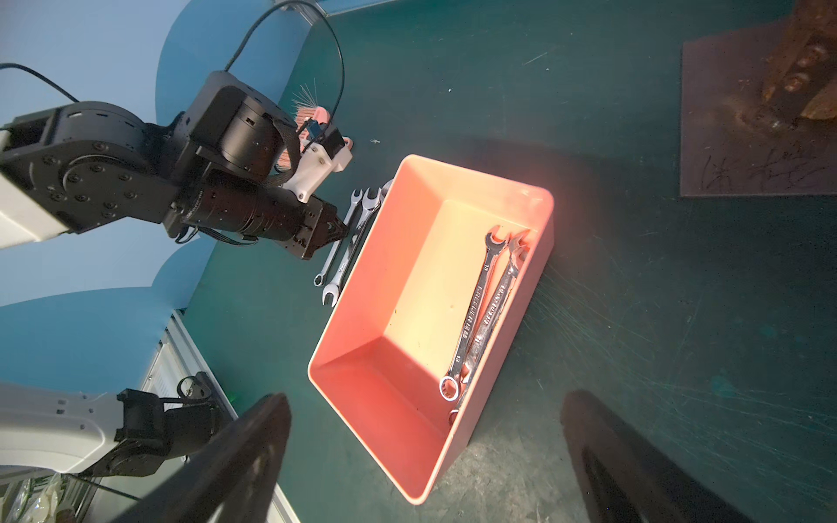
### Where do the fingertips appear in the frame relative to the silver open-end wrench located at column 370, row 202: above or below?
below

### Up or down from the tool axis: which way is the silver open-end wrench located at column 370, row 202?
down

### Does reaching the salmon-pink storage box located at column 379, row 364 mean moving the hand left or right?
left

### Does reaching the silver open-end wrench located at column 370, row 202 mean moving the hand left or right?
left

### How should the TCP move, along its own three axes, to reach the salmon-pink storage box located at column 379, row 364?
left: 45 millimetres, then down: 175 millimetres, then forward: 192 millimetres

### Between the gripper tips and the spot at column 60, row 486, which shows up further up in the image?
the gripper tips

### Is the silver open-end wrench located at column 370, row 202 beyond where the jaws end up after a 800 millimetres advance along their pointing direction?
no

